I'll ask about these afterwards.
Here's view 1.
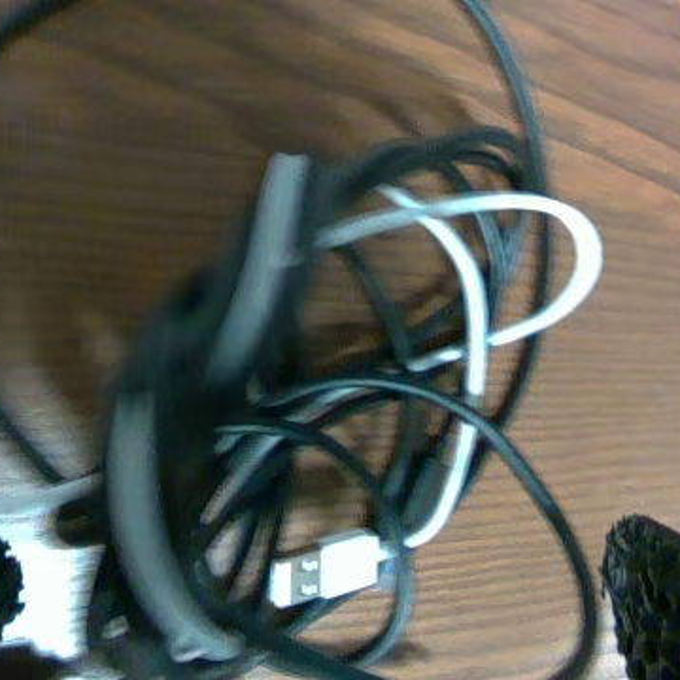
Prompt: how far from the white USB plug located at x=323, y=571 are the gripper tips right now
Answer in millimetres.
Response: about 71 millimeters

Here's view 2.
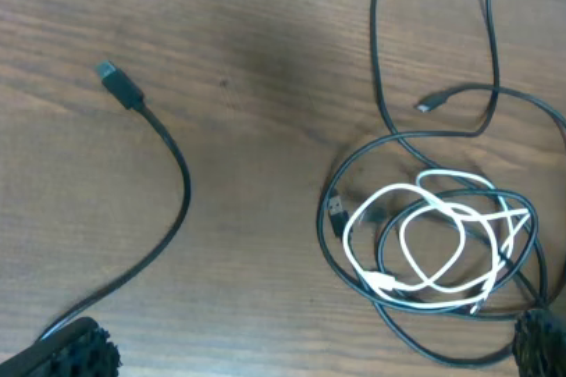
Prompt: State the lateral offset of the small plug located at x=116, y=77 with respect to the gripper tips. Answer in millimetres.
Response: left 141 millimeters

